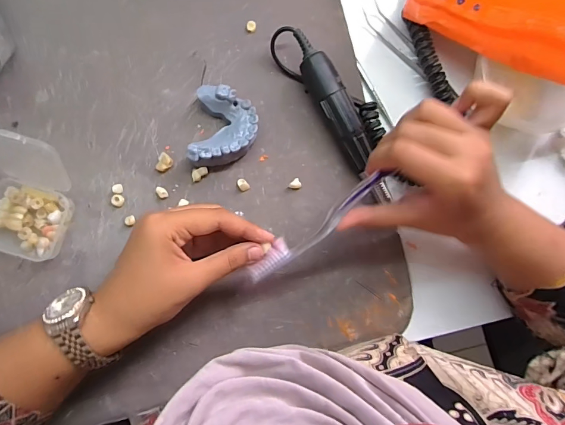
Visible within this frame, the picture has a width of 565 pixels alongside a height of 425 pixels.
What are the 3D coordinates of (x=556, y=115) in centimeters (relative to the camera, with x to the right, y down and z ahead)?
(24.7, -8.7, 34.7)

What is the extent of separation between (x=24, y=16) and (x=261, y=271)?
11.46 inches

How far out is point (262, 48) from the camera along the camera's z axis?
1.108 feet

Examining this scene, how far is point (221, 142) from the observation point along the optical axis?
30.6cm

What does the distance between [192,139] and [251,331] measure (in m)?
0.172

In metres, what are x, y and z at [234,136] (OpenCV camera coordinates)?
(-0.041, -0.063, 0.310)

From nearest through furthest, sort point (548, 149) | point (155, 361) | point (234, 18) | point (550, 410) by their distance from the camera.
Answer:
point (550, 410)
point (155, 361)
point (234, 18)
point (548, 149)

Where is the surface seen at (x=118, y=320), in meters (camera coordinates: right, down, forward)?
(-0.108, 0.071, 0.238)

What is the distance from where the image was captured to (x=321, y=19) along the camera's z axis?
0.343 m

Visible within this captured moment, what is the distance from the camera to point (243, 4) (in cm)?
34.0

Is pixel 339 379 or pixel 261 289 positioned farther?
pixel 261 289

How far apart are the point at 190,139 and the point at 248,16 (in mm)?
124

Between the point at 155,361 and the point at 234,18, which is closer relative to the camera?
the point at 155,361

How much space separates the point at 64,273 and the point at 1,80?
168 mm

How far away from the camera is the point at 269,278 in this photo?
0.319 meters

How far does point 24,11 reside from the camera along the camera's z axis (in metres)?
0.312

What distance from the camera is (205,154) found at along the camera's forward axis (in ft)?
0.983

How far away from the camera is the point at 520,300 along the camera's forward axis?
0.312 meters

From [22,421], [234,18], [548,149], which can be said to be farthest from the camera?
[548,149]

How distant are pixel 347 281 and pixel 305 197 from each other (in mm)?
83

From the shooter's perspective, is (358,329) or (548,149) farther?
(548,149)

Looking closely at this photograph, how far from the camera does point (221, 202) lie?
321 millimetres

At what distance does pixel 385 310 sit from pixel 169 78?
278mm
